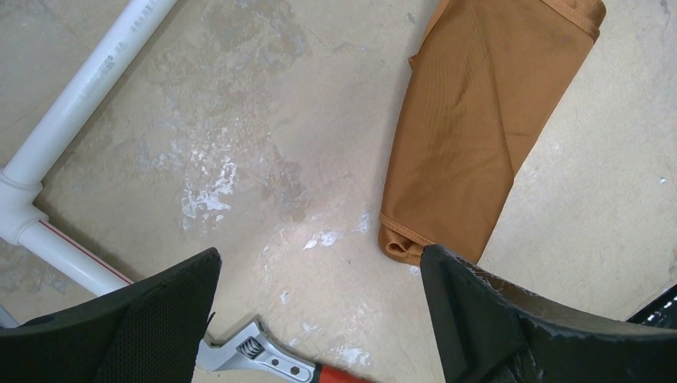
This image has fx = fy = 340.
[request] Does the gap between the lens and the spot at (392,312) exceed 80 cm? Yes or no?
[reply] No
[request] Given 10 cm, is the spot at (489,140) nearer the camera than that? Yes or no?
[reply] No
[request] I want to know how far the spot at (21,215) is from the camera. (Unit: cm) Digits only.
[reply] 29.3
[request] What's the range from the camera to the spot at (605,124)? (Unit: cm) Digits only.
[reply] 32.5
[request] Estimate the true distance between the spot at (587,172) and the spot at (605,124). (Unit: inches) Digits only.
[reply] 1.9
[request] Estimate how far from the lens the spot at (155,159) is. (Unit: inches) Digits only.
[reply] 12.5
